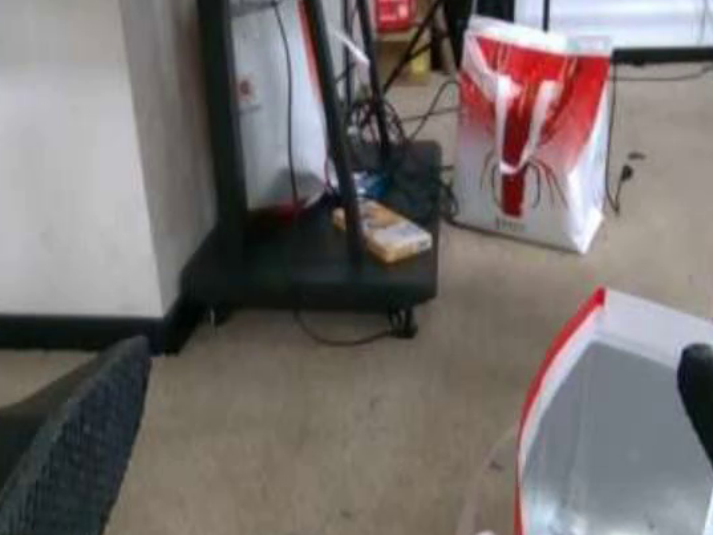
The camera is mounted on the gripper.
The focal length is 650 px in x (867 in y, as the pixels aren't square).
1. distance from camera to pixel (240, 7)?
1075 mm.
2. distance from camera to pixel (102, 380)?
95 mm.
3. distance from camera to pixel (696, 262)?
1221 mm.
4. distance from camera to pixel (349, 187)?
1028 mm.
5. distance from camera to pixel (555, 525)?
498 mm.
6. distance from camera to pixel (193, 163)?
1102 mm.
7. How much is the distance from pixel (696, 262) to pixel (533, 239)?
303 mm.
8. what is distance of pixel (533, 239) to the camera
1290 mm.
